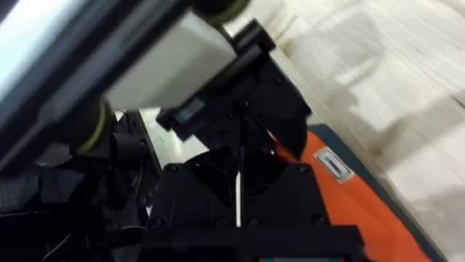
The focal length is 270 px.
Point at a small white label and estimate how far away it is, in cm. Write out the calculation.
Pixel: (328, 159)
Edges: (319, 150), (348, 179)
Span in the image = sqrt((348 - 319)**2 + (179 - 150)**2) = 41 px
Physical span ~ 3.8 cm
Distance = focal length * physical span / span in the image = 270 * 3.8 / 41 = 25.0 cm
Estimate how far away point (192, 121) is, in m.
0.20
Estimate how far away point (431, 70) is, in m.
0.26
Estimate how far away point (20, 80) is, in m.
0.07
